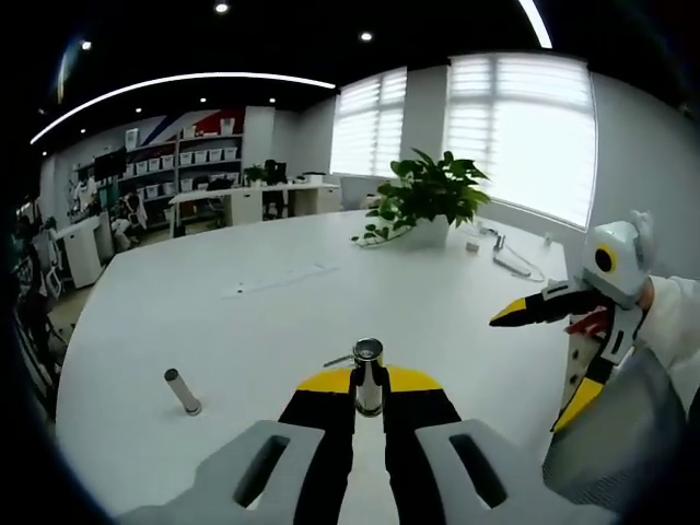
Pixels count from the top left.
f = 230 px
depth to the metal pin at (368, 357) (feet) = 0.3
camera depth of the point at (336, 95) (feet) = 11.5
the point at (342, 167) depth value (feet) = 12.5
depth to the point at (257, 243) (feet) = 2.3
